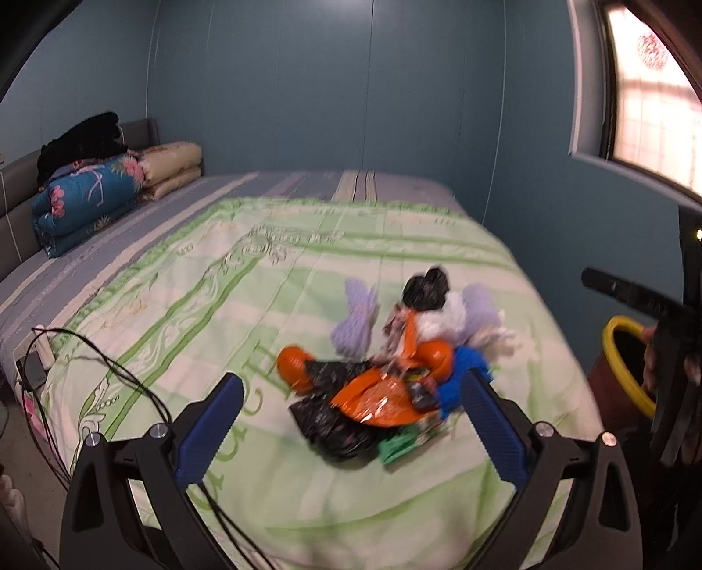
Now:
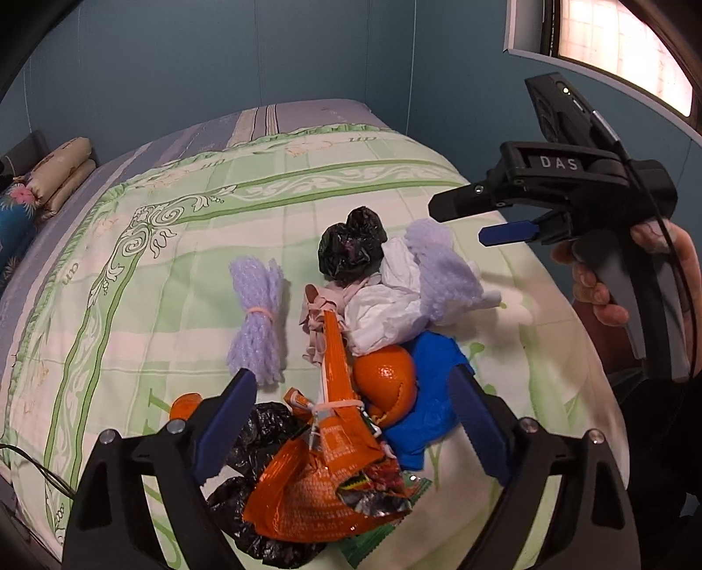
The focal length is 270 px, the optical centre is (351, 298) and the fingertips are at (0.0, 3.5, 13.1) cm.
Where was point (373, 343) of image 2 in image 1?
[430, 338]
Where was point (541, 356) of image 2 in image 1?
[541, 380]
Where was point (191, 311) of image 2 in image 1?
[302, 305]
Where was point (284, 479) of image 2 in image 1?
[366, 385]
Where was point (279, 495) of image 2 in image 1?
[359, 393]
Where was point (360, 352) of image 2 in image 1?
[423, 340]
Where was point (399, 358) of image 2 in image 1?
[446, 347]
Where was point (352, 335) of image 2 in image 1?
[420, 330]
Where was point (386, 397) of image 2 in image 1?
[435, 362]
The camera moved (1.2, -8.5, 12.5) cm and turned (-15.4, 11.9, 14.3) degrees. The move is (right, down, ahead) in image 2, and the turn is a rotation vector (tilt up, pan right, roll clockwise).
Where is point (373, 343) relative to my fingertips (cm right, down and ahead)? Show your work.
In image 1: (430, 338)
Lens distortion: small
With the camera's turn undone = (430, 338) rotated by (15.4, -11.9, -14.3) degrees = (370, 252)
Shift in y = 252 - 343 = -91 px
Pixels from centre = 252 - 298 = -46 px
Depth = (focal length × move down - pixels from centre × move ahead) / shift = (270 × (-8.5) - (-46) × 12.5) / (-91) = (-2295 - (-575)) / (-91) = -1720 / (-91) = 18.9 cm
Right of the camera = (x - centre x) × depth / focal length = (373 - 351) × 18.9 / 270 = 1.5 cm
Down from the camera = (y - centre y) × depth / focal length = (343 - 298) × 18.9 / 270 = 3.1 cm
From the fingertips = (right, down, depth) - fingertips = (1.5, 3.1, 18.9) - (0.0, 3.5, 13.1) = (1.5, -0.4, 5.8) cm
If I closed now, would that point be between the fingertips? no
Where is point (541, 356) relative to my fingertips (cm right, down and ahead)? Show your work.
In image 1: (541, 380)
Lens distortion: large, but it mostly cancels out here
With the camera's turn undone = (541, 380) rotated by (15.4, -11.9, -14.3) degrees = (468, 265)
Shift in y = 265 - 356 = -91 px
Pixels from centre = 265 - 298 = -33 px
Depth = (focal length × move down - pixels from centre × move ahead) / shift = (270 × (-8.5) - (-33) × 12.5) / (-91) = (-2295 - (-412.5)) / (-91) = -1882.5 / (-91) = 20.7 cm
Right of the camera ≈ 18.1 cm
Down from the camera ≈ 5.6 cm
From the fingertips = (right, down, depth) - fingertips = (18.1, 5.6, 20.7) - (0.0, 3.5, 13.1) = (18.1, 2.1, 7.6) cm
If I closed now, would that point be between the fingertips? no
